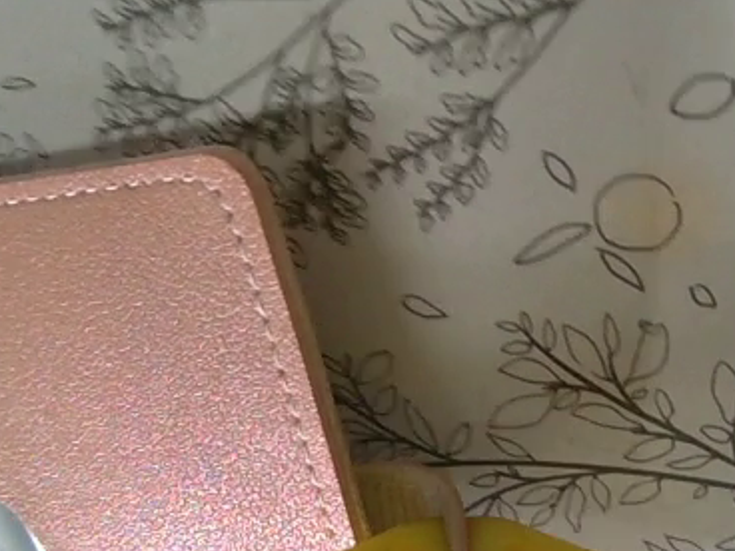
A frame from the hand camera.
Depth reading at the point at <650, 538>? 9.6cm
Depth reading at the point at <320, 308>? 10.0cm
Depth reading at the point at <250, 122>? 9.3cm
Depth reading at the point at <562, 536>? 10.1cm
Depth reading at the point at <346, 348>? 10.1cm
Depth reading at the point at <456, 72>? 8.2cm
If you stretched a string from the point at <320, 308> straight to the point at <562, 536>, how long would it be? 4.4cm
